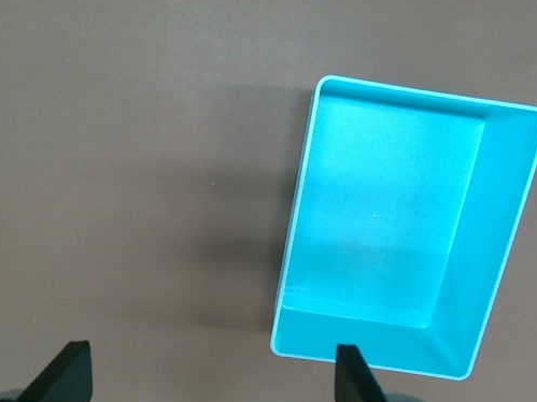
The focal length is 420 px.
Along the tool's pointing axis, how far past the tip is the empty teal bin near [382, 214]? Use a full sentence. Only counting the approach direction, the empty teal bin near [382, 214] is forward of the fingertip plane by 15.0 in.
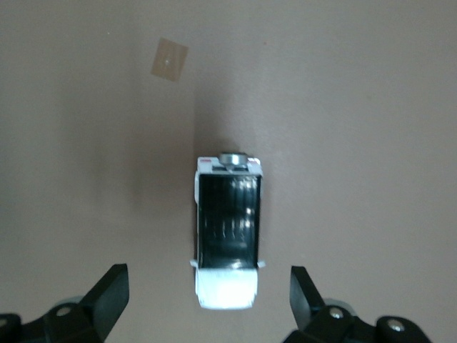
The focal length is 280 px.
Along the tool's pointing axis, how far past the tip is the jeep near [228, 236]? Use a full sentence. Only counting the approach direction, the jeep near [228, 236] is forward of the fingertip plane by 1.2 in.
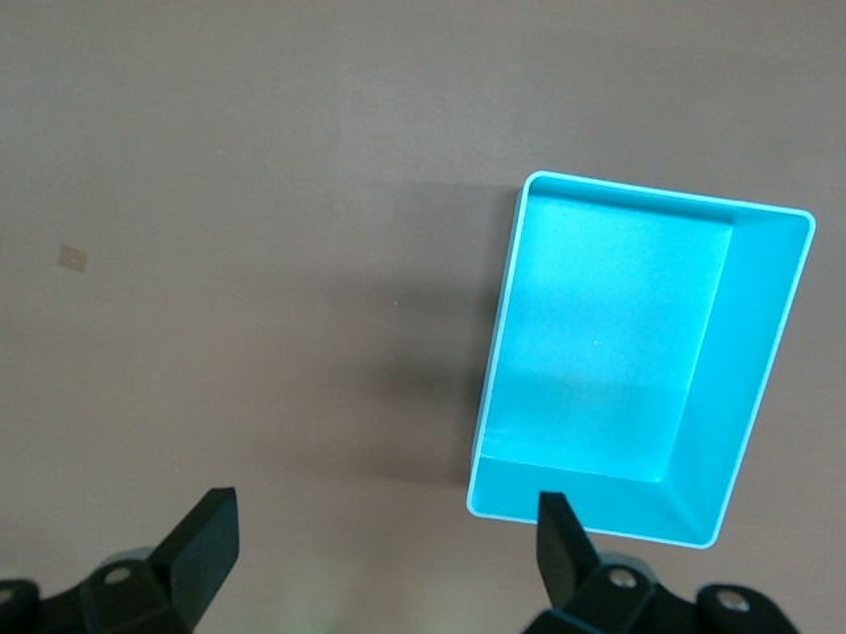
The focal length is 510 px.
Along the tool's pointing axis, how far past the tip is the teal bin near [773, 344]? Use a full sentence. Only counting the approach direction, the teal bin near [773, 344] is forward of the fingertip plane by 10.6 in.
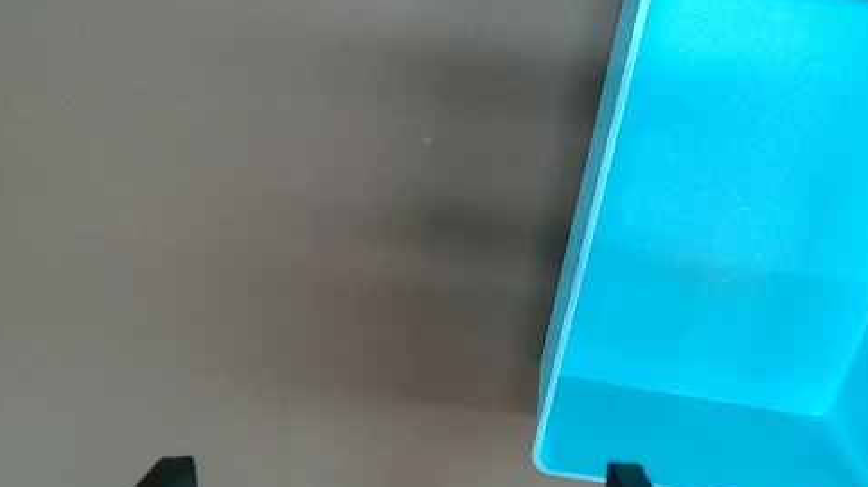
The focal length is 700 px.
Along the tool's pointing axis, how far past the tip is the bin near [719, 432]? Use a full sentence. Only counting the approach direction, the bin near [719, 432] is forward of the fingertip plane by 12.2 in.
